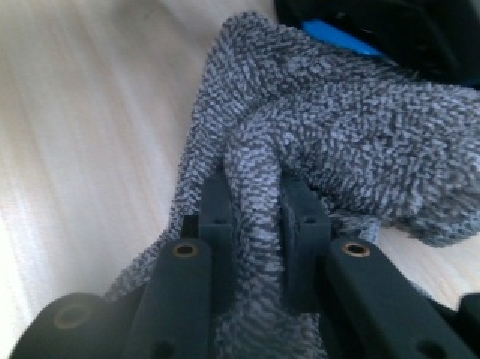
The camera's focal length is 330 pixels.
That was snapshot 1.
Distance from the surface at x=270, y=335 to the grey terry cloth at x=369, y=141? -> 5.1cm
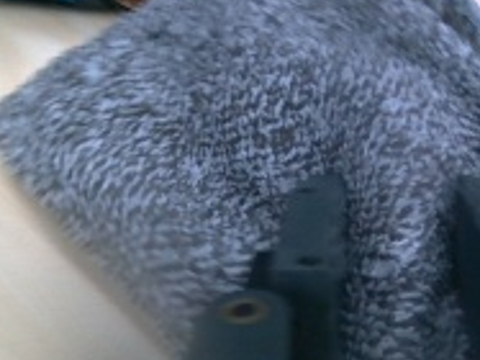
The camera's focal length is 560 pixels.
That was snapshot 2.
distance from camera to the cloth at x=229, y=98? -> 11.1cm
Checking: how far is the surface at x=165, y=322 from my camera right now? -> 9.8cm
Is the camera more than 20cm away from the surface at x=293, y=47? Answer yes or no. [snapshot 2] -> No
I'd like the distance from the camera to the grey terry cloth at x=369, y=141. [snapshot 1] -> 7.9cm
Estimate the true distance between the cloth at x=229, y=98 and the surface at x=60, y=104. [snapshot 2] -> 3.1cm
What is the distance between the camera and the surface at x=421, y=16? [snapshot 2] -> 11.9cm
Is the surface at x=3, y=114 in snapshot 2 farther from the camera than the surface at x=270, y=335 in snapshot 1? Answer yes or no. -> Yes
